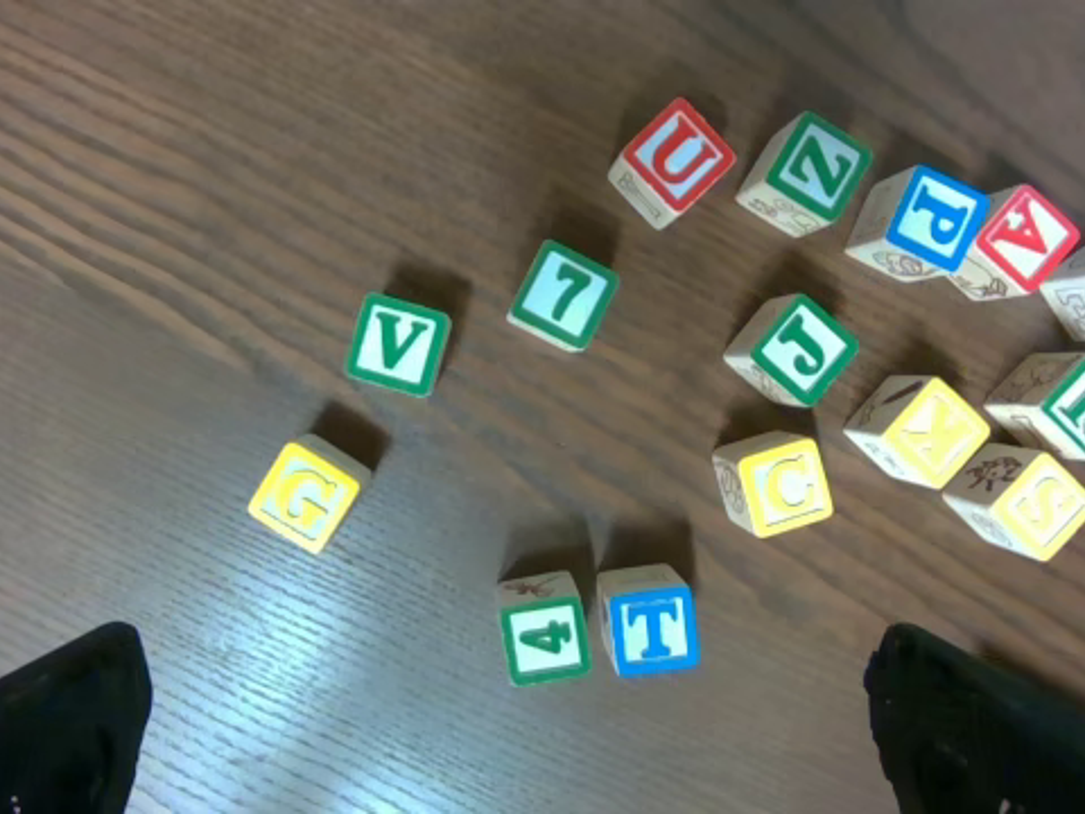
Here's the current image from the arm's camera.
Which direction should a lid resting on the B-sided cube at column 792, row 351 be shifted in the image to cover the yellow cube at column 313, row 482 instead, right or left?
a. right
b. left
b
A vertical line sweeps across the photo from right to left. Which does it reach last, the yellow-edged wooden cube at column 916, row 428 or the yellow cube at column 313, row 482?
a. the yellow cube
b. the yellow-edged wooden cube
a
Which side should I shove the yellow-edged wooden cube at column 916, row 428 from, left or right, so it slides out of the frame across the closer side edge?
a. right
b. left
b
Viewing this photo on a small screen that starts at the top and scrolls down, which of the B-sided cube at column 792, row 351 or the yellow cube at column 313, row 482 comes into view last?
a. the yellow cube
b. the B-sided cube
a
